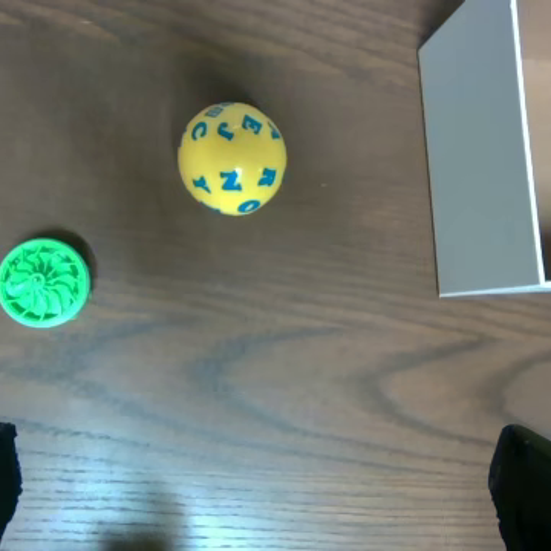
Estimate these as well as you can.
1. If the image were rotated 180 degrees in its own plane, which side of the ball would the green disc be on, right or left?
right
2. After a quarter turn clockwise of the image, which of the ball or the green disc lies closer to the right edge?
the ball
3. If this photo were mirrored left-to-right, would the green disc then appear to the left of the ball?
no
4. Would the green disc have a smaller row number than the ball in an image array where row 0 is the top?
no
